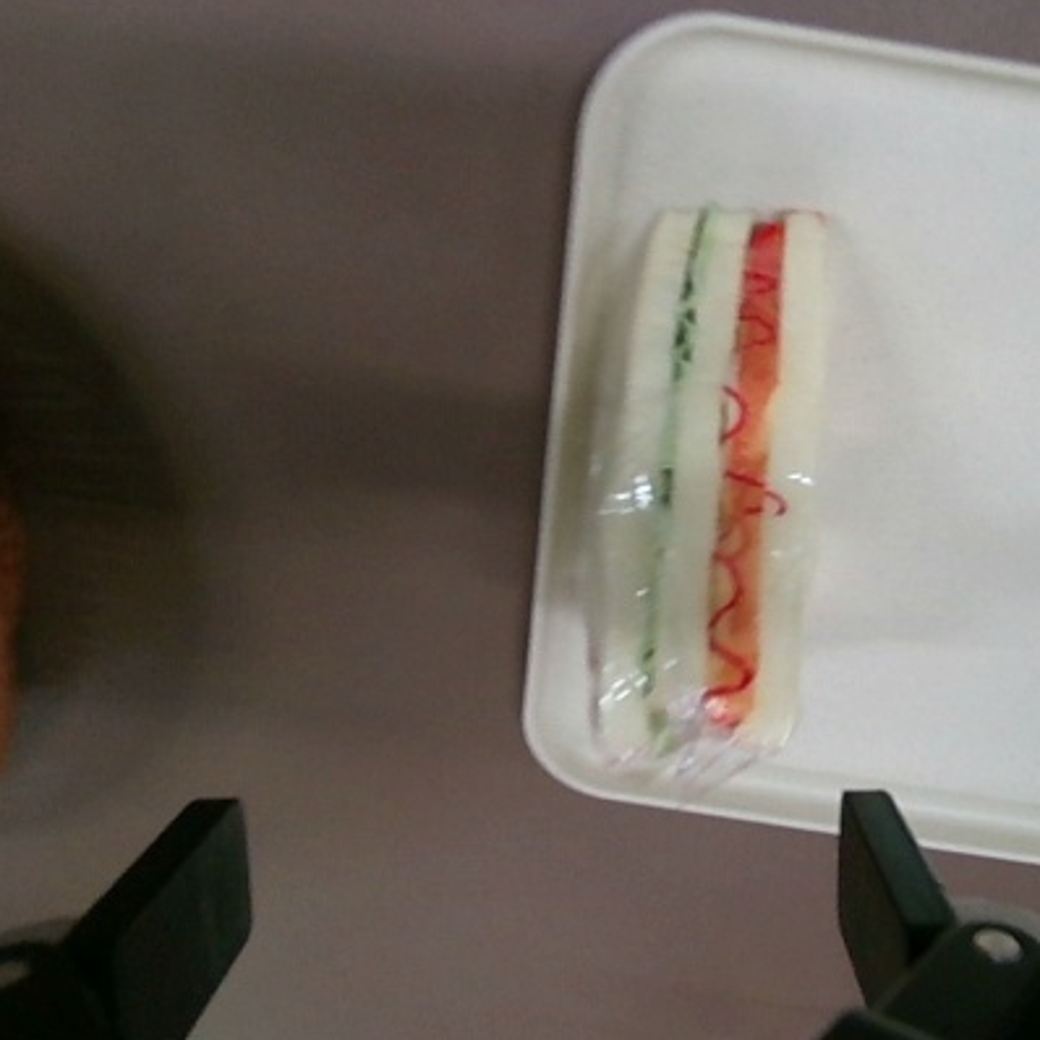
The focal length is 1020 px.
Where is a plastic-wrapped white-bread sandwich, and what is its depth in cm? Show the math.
Location: (709, 419)
Edges: (688, 769), (720, 211)
Span in the image = √((720 − 688)² + (769 − 211)²) = 559 px
Actual span ≈ 15.2 cm
Depth = focal length × actual span / span in the image = 1020 × 15.2 / 559 = 27.7 cm
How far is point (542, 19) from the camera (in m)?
0.270
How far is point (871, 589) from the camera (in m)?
0.338
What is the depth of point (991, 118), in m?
0.271
